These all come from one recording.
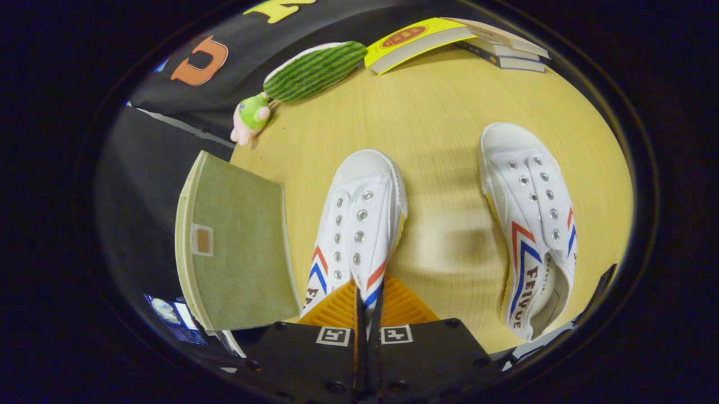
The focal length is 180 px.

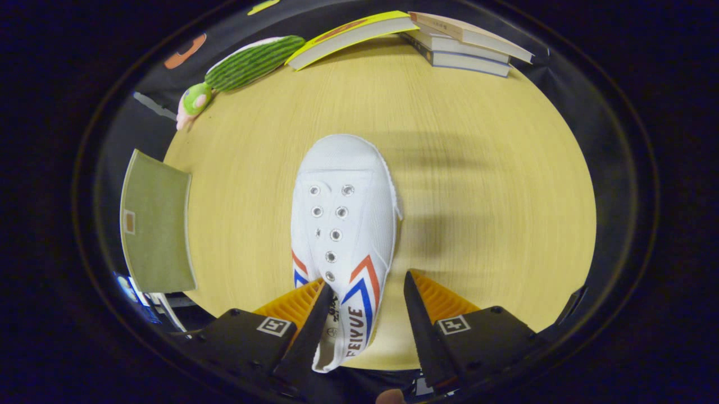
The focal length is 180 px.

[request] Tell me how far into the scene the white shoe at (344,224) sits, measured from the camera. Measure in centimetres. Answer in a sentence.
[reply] It's about 12cm away.
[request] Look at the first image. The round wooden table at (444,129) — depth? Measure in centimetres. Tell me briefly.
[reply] Looks like 19cm.
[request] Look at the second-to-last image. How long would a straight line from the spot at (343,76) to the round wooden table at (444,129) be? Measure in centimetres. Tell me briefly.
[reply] Approximately 31cm.
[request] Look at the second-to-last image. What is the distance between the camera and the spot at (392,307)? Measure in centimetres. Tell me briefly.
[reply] Roughly 9cm from the viewpoint.
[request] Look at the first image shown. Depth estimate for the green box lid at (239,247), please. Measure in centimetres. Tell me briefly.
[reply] Approximately 19cm.
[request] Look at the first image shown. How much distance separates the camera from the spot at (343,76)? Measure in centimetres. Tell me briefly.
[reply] Approximately 32cm.
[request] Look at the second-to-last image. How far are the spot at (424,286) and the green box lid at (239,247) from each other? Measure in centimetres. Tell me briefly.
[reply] approx 24cm
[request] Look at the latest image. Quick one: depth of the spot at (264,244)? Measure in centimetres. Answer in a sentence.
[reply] It's roughly 19cm from the lens.
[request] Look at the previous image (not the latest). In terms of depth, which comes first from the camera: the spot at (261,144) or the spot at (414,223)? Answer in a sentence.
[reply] The spot at (414,223) is nearer.
